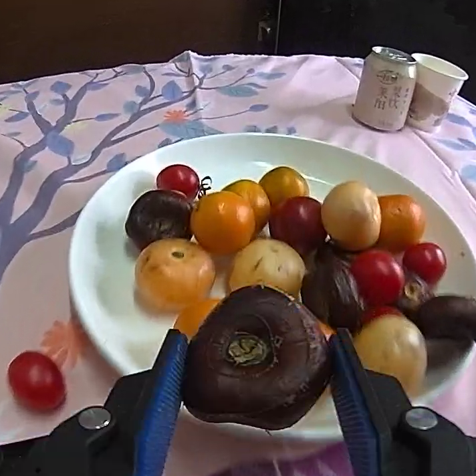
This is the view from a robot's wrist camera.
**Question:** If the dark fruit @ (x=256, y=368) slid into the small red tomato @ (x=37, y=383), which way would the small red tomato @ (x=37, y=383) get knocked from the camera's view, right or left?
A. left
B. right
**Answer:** A.

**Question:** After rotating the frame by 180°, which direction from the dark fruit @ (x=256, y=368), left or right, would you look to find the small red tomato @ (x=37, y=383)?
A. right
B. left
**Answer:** A.

